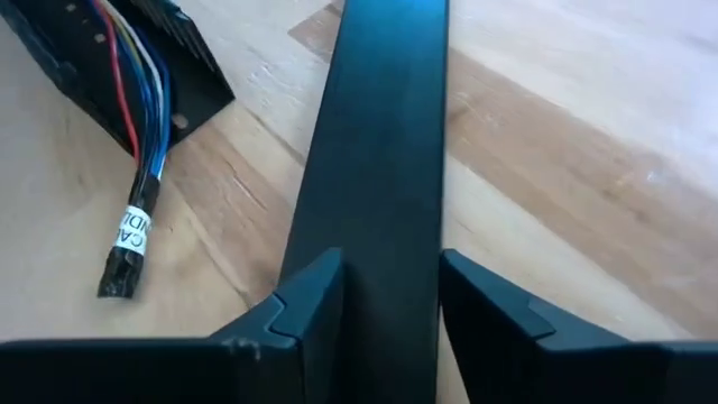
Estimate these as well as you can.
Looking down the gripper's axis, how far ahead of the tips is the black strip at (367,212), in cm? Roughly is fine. about 2 cm
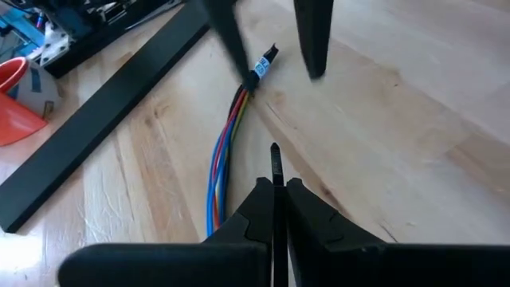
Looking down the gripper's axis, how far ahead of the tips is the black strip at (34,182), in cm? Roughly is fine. about 12 cm
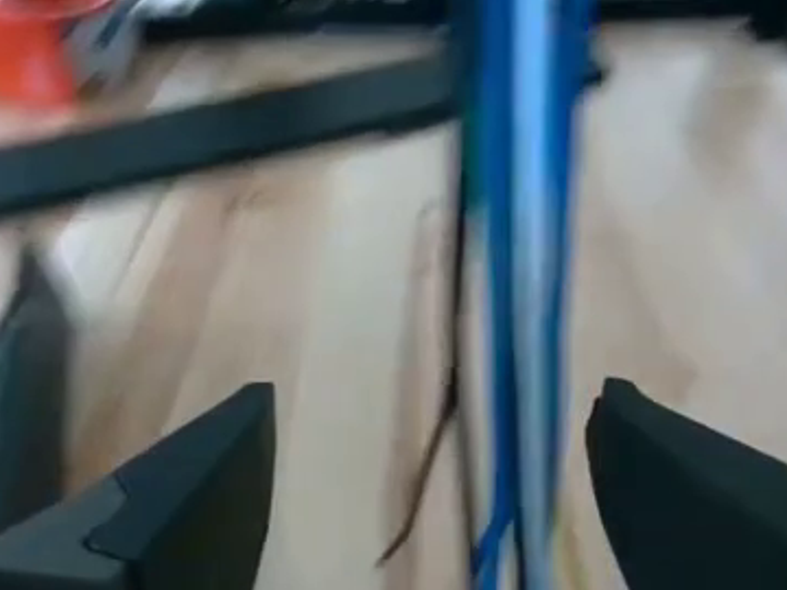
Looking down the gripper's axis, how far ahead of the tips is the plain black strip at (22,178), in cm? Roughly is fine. about 26 cm
